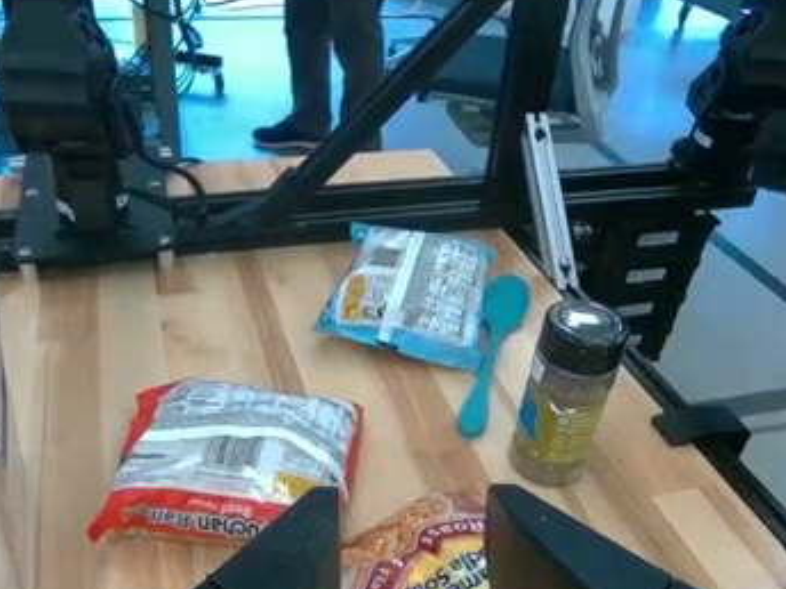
Suppose the spice bottle located at (583, 332) stays put and the packet located at (405, 304) gets nudged away from it. Seen from the camera, does the packet located at (405, 304) slide left or right?
Left
Suppose the packet located at (405, 304) is pushed on its right side, camera view. Does it slide toward the spice bottle located at (583, 332)?
No
